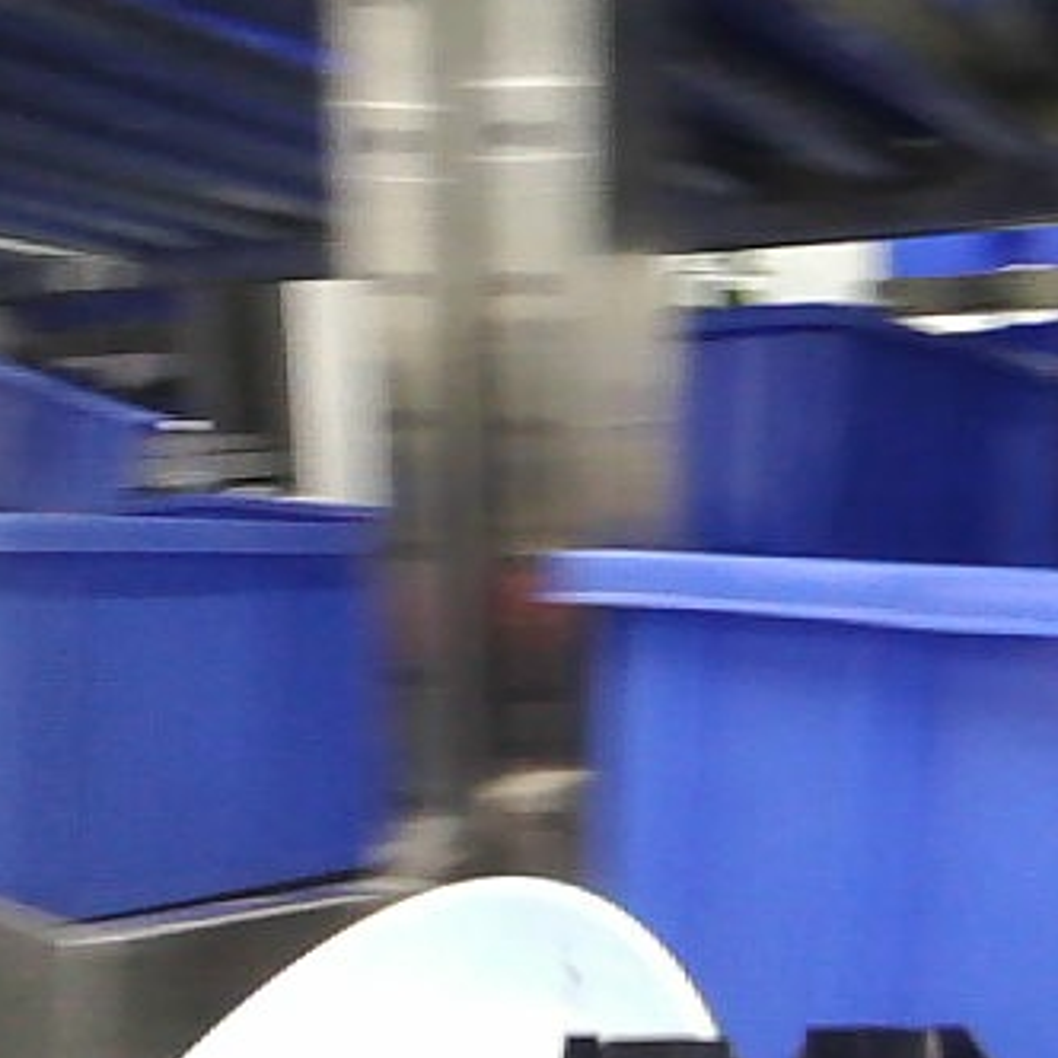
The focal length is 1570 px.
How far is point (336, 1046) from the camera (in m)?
0.264
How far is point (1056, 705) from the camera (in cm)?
38.0
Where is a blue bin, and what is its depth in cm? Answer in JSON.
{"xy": [71, 715], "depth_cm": 60.8}
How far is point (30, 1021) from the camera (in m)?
0.593
